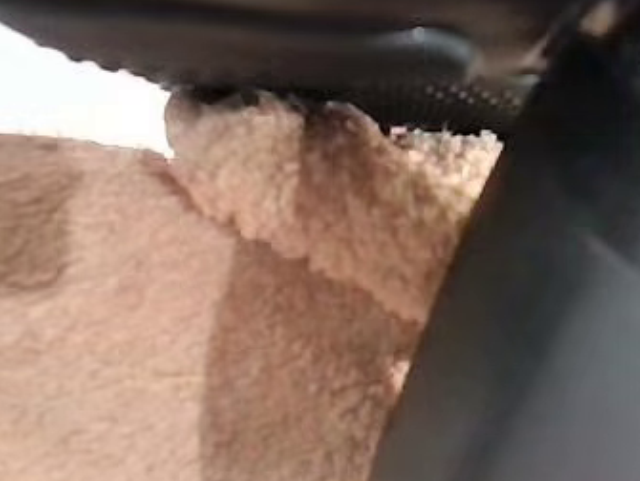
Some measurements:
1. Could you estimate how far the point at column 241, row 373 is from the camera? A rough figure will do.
9 centimetres
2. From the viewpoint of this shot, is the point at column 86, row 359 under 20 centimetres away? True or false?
true
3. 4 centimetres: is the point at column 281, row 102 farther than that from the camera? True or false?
true
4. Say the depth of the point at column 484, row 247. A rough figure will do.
6 centimetres
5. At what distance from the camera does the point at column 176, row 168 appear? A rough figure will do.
9 centimetres
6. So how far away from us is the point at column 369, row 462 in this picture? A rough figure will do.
8 centimetres
